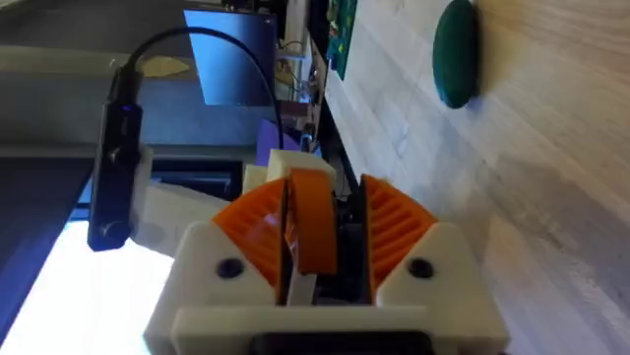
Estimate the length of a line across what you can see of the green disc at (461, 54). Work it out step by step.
True size ≈ 3.4 cm
Opposite edges: (433, 54), (477, 54)
Size in pixels = 477 − 433 = 44 px
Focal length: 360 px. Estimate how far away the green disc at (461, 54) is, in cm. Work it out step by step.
Distance = focal length × true size ÷ size in pixels = 360 × 3.4 ÷ 44 = 27.8 cm
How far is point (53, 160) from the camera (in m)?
2.879
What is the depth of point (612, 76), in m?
0.185
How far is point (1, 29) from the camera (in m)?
3.364
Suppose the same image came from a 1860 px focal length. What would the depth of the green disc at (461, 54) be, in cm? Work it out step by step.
Distance = focal length × true size ÷ size in pixels = 1860 × 3.4 ÷ 44 = 143.7 cm
